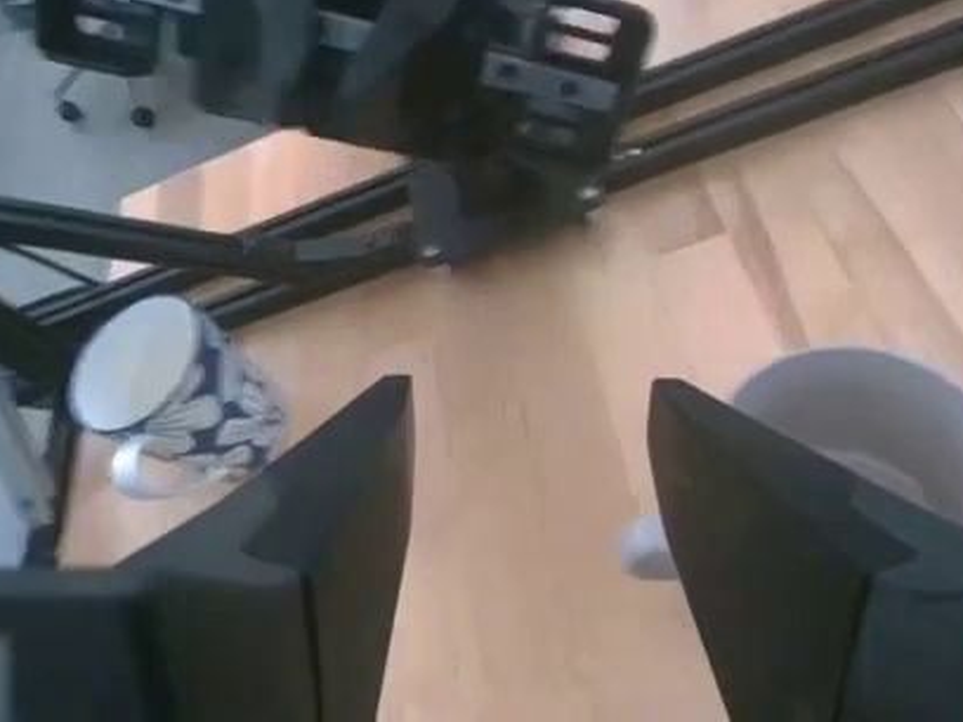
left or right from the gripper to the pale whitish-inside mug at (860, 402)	Right.
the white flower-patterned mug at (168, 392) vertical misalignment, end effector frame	Down: 13.3 cm.
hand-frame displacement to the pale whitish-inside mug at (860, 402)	Right: 15.7 cm; down: 10.3 cm; forward: 19.6 cm.
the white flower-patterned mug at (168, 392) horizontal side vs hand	Left.
